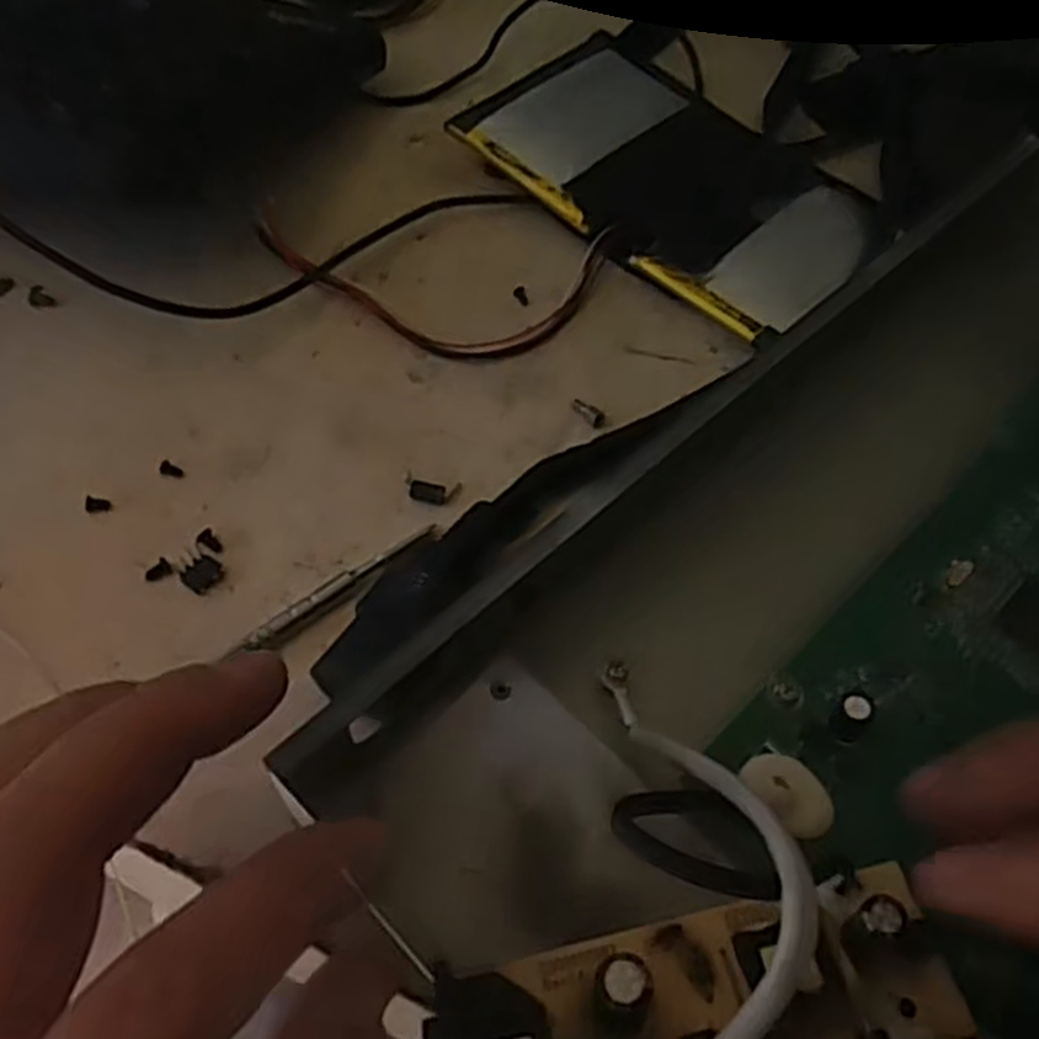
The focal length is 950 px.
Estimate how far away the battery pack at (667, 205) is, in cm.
32.2
